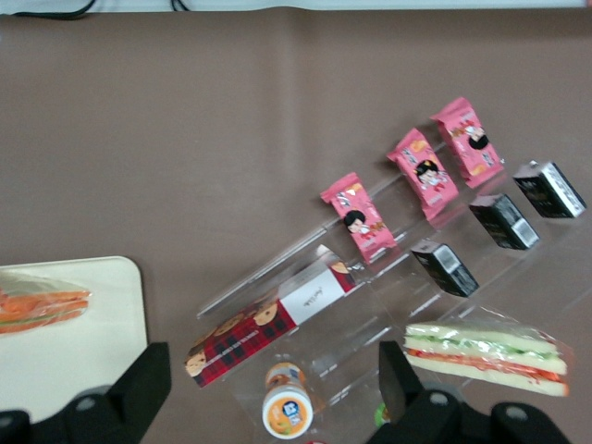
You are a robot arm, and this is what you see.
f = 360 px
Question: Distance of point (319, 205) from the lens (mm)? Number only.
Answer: 559

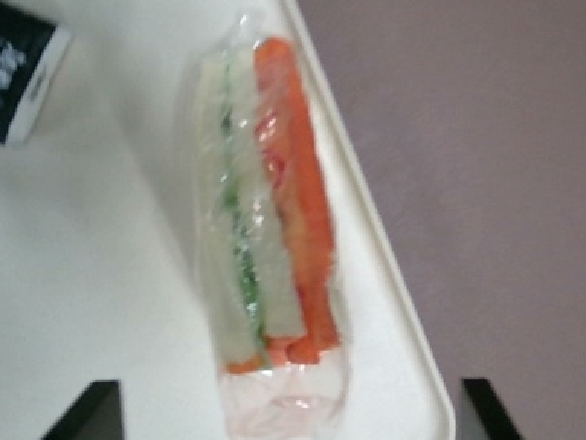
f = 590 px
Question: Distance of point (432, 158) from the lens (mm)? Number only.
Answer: 282

